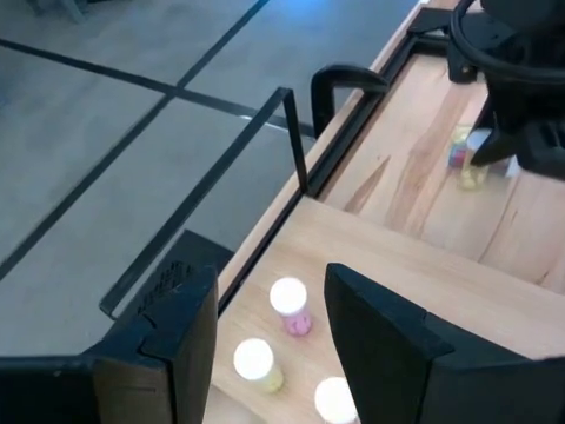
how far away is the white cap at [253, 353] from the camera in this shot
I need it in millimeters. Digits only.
252
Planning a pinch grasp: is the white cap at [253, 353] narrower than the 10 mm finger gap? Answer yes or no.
no
